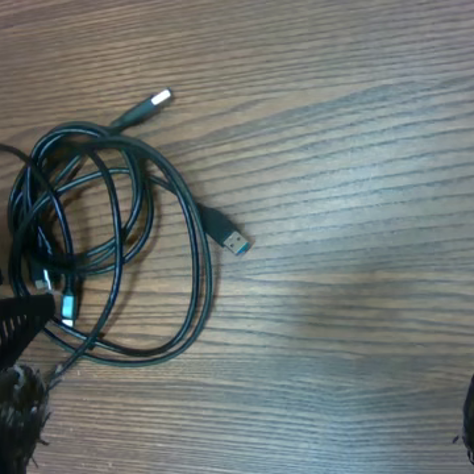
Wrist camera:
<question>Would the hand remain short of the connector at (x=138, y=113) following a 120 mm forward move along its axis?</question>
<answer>Yep</answer>
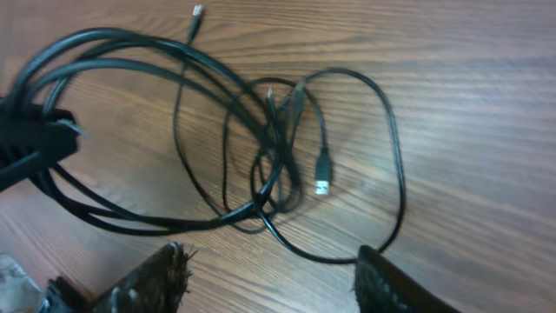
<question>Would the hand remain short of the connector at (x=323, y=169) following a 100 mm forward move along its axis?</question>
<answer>Yep</answer>
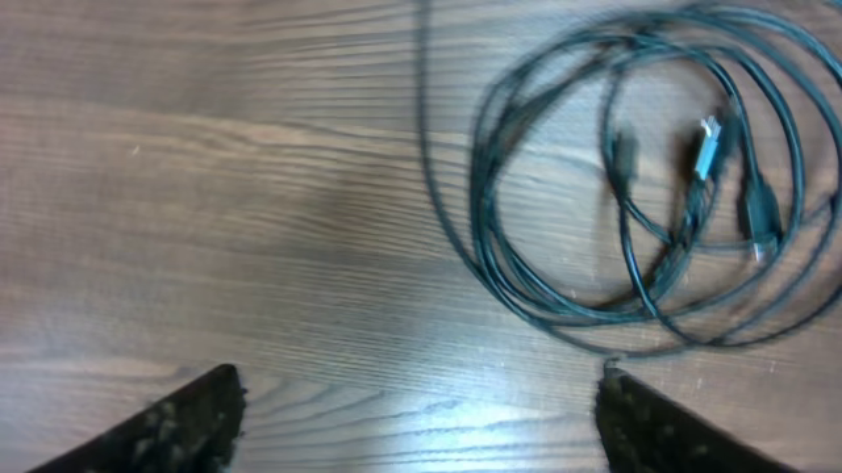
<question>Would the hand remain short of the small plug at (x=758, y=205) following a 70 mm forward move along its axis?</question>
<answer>Yep</answer>
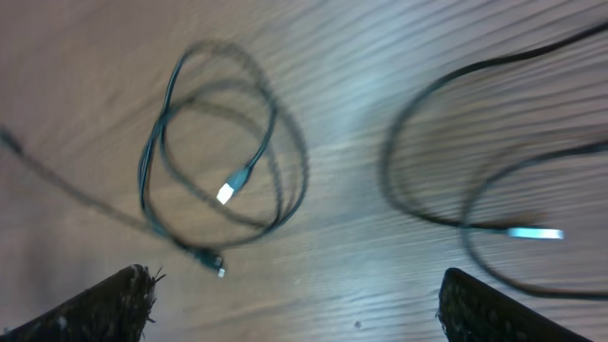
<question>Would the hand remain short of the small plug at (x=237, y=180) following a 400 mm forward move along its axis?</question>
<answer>Nope</answer>
